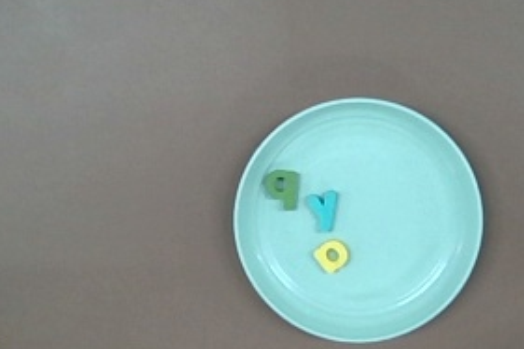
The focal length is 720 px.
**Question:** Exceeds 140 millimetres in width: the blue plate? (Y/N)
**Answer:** Y

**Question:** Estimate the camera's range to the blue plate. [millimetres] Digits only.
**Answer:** 612

